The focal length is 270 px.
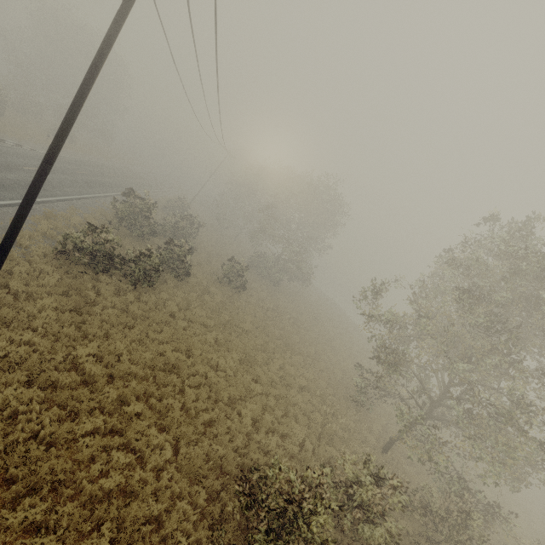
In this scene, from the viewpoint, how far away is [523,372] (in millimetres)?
9898

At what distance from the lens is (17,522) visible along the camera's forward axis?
17.0 feet

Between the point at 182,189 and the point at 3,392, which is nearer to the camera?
the point at 3,392

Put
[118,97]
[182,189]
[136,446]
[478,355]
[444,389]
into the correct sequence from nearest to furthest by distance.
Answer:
[136,446] < [478,355] < [444,389] < [118,97] < [182,189]

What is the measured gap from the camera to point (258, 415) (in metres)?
11.7

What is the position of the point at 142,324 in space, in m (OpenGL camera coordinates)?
(-5.87, -2.33, -12.32)

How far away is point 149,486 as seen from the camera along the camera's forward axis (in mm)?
6918

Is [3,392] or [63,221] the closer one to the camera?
[3,392]

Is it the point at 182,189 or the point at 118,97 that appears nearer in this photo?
the point at 118,97

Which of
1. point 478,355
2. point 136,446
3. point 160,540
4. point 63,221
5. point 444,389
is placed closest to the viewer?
point 160,540

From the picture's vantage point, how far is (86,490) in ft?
21.1

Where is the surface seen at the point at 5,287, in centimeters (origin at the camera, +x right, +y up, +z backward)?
(-1019, -57, -1041)

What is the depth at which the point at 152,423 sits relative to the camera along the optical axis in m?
8.81

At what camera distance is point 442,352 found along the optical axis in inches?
420

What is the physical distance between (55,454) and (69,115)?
28.6ft

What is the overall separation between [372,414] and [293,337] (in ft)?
26.0

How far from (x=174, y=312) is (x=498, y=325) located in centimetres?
1794

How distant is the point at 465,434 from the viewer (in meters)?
10.9

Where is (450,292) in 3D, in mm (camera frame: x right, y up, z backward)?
(8342, -936, -12742)

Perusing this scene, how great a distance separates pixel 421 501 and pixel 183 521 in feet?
35.2
